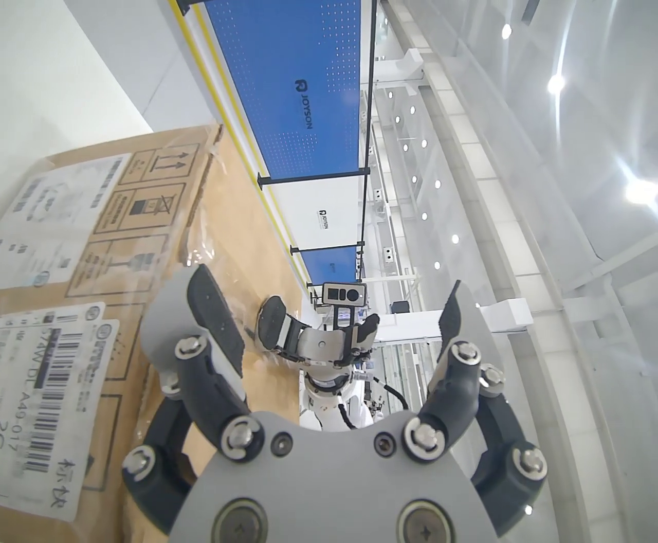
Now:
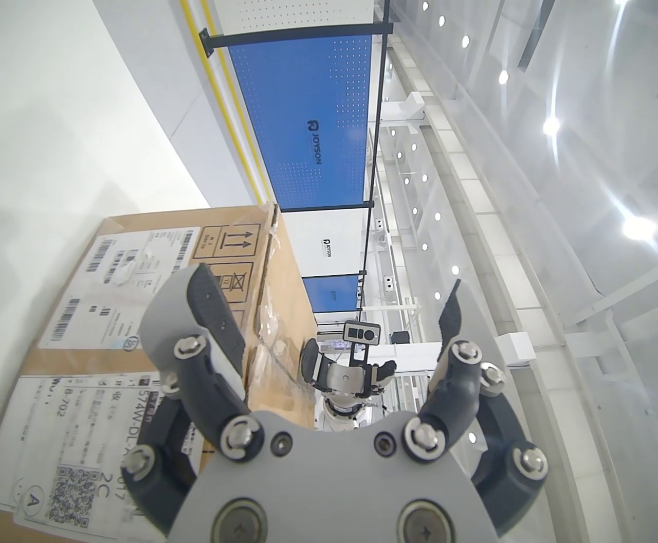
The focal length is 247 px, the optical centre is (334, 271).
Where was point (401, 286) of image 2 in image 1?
[400, 257]
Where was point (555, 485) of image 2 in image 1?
[550, 442]
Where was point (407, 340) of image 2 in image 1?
[407, 310]
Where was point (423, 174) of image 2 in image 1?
[422, 139]
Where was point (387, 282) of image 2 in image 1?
[387, 253]
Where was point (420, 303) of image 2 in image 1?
[419, 273]
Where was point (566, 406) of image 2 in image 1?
[562, 369]
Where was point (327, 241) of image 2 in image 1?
[323, 213]
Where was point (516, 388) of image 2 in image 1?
[513, 352]
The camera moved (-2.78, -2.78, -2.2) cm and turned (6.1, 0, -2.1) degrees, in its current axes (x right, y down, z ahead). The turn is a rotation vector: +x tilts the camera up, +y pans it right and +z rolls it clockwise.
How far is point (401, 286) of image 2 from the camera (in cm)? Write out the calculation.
Match in image 1: (400, 257)
Lens distortion: small
With the camera's turn undone = (400, 257) rotated by (-6.1, 0, 2.1) degrees = (400, 286)
Parallax in x = 400 - 401 = -1 px, too small to triangulate
Depth by eye ≈ 850.5 cm
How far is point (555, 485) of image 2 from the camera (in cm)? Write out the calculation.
Match in image 1: (550, 442)
Lens distortion: too large to triangulate
Depth by eye ≈ 509.6 cm
